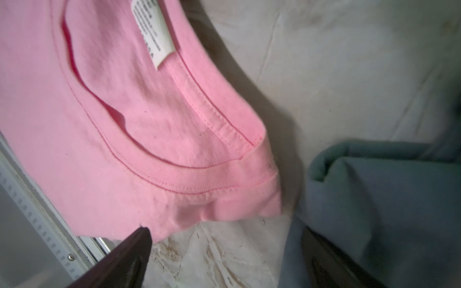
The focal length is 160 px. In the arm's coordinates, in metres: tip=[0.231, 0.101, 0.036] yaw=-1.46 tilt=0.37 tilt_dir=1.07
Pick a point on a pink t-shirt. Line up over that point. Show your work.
Pink t-shirt: pixel (140, 145)
Going straight down, the gripper lands at: (233, 222)
Gap right in the image ≈ -0.062 m
Gap up in the image ≈ 0.044 m
Image right, in the arm's axes = (cos(yaw), sin(yaw)) = (cos(-1.46), sin(-1.46)) = (0.111, -0.994)
Image up, in the arm's axes = (-sin(yaw), cos(yaw)) = (0.994, 0.111)
Move = gap right × image right + gap up × image up = -0.062 × (0.111, -0.994) + 0.044 × (0.994, 0.111) = (0.037, 0.067) m
New position = tip + move = (0.231, 0.101) + (0.037, 0.067) = (0.268, 0.168) m
Length of the move = √(0.037² + 0.067²) = 0.077 m
Already lined up (within 0.02 m)? 0.077 ≥ 0.02, so no
